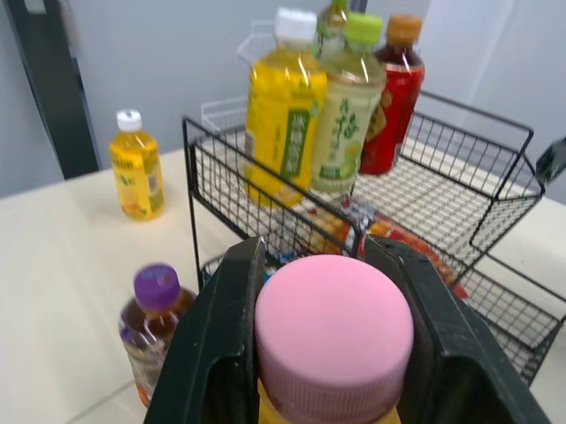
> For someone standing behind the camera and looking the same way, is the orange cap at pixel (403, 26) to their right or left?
right
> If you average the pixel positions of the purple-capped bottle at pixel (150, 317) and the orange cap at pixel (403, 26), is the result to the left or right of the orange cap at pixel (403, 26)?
left
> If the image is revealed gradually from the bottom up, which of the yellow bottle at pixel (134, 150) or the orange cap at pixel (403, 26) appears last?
the orange cap
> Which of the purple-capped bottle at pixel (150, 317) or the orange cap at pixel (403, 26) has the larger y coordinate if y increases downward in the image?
the purple-capped bottle
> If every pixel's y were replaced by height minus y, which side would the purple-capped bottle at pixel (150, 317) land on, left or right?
left
